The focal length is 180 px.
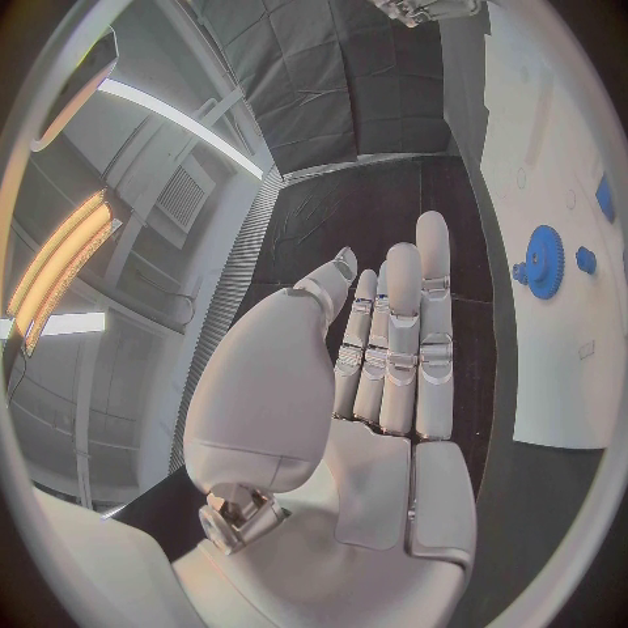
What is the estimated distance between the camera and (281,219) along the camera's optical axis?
1246mm

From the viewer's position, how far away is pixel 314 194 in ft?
3.864

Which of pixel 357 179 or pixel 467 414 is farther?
pixel 357 179

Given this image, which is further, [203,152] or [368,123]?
[203,152]

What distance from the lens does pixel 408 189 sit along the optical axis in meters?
0.854

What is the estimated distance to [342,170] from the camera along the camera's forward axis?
1.151m

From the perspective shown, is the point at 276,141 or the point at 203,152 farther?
the point at 203,152

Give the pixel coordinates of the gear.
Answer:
(543, 262)

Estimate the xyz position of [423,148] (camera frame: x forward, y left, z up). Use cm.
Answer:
(87.1, -71.7, 90.5)

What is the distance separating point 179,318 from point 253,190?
1.319 meters

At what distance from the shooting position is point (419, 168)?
86.8 cm

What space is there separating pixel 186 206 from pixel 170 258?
1.598 ft

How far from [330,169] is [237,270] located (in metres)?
0.968

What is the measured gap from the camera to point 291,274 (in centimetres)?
101.4

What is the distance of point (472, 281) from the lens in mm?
602

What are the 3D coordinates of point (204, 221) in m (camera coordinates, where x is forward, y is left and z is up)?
(1.718, 1.315, 0.876)

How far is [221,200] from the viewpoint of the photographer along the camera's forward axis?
186.9 cm

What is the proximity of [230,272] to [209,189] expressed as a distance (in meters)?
1.162
